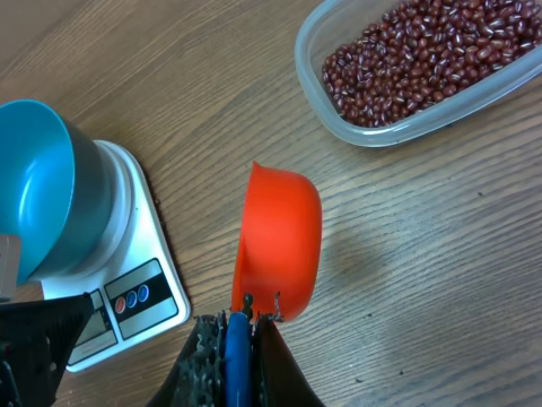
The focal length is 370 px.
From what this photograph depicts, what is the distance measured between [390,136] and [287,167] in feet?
0.369

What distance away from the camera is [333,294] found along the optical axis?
0.296 m

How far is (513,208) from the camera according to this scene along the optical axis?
0.266 m

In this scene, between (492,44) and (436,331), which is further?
(436,331)

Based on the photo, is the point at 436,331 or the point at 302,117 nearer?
the point at 436,331

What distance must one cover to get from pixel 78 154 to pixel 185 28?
0.201m

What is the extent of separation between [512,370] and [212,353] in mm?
260

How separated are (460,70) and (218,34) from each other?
0.795 feet

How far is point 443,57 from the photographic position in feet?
0.823

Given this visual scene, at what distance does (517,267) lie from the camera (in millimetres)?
259

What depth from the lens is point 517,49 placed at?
0.782ft

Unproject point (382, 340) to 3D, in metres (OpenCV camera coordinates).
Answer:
(0.082, 0.102, 0.278)

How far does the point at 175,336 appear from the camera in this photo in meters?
0.335

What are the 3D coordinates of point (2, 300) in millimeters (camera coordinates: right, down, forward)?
(-162, 58, 209)

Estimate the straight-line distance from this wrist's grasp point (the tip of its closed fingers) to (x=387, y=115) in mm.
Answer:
212

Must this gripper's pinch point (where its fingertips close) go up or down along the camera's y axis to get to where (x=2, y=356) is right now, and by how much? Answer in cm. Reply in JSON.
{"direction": "down", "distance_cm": 5.3}

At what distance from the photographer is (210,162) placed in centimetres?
35.6

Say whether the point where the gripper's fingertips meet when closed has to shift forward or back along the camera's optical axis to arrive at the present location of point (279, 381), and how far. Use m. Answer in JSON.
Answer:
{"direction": "back", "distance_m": 0.033}

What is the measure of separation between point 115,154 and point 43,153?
78 millimetres

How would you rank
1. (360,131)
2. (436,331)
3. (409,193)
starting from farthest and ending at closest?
(409,193)
(436,331)
(360,131)

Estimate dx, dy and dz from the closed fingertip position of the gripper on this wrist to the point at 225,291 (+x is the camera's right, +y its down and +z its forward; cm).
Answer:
(-3.5, 4.4, 23.2)

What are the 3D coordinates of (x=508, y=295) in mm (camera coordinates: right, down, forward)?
(161, 62, 258)

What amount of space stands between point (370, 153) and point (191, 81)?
7.93 inches

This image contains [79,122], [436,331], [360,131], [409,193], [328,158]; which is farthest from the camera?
[79,122]

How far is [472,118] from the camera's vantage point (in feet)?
0.935

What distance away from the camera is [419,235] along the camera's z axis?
0.283 meters
